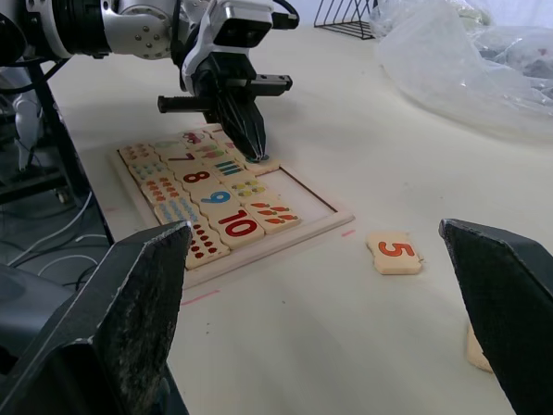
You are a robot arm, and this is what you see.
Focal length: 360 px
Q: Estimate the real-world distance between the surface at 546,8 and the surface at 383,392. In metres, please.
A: Around 0.867 m.
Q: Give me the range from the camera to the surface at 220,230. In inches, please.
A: It's 9.4 in away.
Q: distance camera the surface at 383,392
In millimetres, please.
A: Roughly 155 mm.
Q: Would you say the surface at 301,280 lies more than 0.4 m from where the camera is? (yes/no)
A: no
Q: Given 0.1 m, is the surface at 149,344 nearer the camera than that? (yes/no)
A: yes
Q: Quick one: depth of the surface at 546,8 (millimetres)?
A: Maybe 697 mm.
